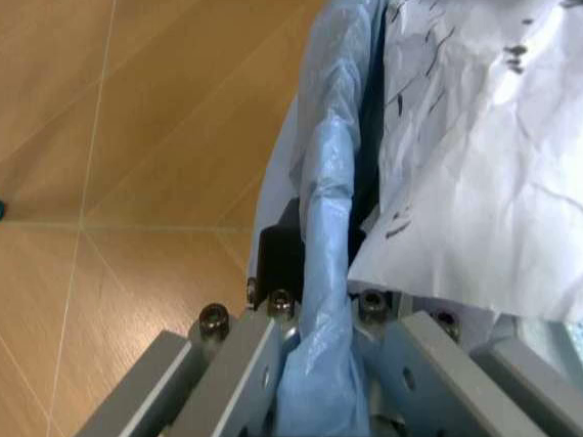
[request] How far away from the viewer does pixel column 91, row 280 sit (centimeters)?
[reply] That's 45.8 centimeters.
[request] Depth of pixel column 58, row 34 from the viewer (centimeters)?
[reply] It's 54.6 centimeters away.
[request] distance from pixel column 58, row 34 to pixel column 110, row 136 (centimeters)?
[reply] The distance is about 17.7 centimeters.
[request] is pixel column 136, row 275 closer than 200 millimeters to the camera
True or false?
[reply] false
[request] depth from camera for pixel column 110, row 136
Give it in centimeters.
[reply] Its depth is about 51.6 centimeters.
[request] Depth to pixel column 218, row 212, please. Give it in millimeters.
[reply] Approximately 512 millimeters.
